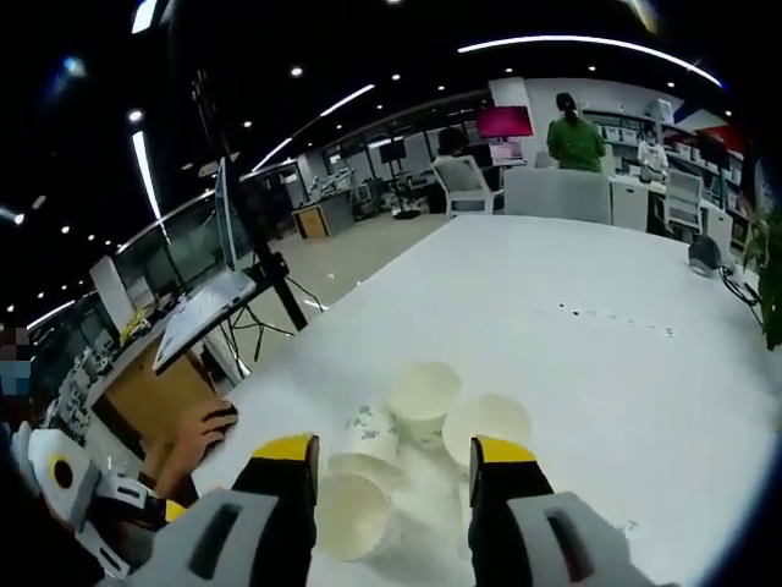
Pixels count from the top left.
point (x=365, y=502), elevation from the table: 0.086 m.
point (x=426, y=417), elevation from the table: 0.081 m.
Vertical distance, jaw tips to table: 0.156 m.
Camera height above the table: 0.272 m.
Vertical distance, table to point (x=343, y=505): 0.084 m.
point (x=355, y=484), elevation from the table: 0.092 m.
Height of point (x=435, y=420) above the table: 0.078 m.
